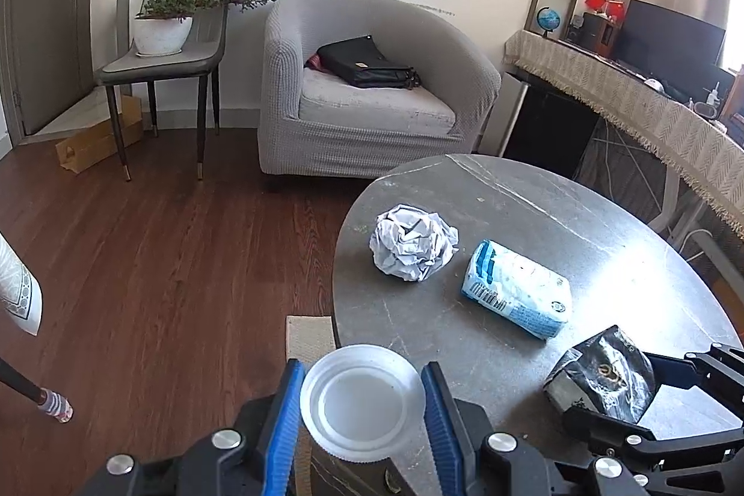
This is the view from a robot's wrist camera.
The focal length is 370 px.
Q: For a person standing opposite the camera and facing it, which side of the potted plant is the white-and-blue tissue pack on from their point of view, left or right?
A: left
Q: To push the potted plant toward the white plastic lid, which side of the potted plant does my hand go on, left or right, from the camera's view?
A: left
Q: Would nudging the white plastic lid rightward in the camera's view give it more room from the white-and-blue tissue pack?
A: no
